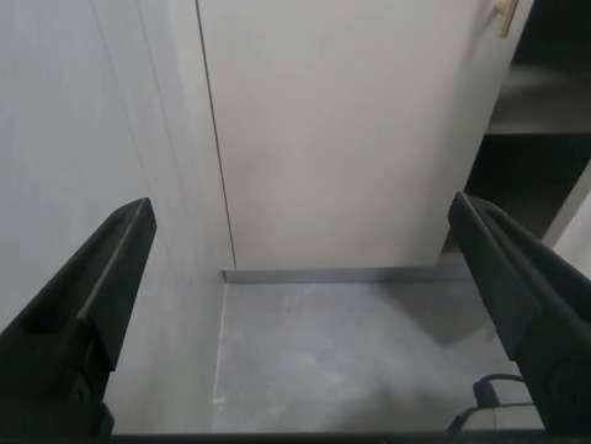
lens-to-shelf at (548, 111) distance: 25.5 in
depth to the spot at (400, 195): 26.7 in
estimated depth of the spot at (339, 275): 35.4 in
the spot at (72, 230) observed depth: 9.0 in
the spot at (99, 33) range from camera: 10.2 in
